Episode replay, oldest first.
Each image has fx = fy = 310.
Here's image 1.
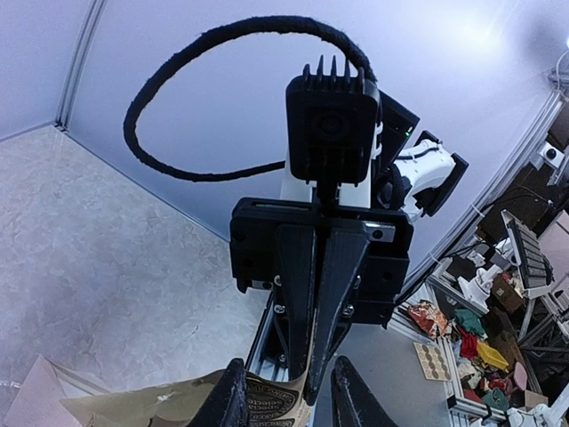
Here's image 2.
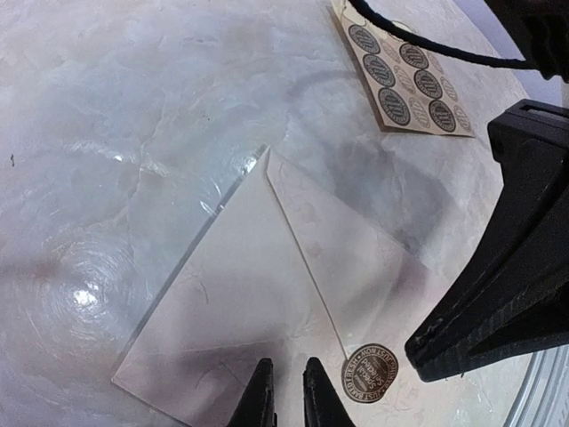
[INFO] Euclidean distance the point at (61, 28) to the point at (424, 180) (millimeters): 222
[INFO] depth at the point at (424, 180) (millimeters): 175
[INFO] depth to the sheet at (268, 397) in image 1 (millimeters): 104
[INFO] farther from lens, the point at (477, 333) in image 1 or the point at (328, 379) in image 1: point at (477, 333) in image 1
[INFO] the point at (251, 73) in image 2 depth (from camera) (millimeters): 149
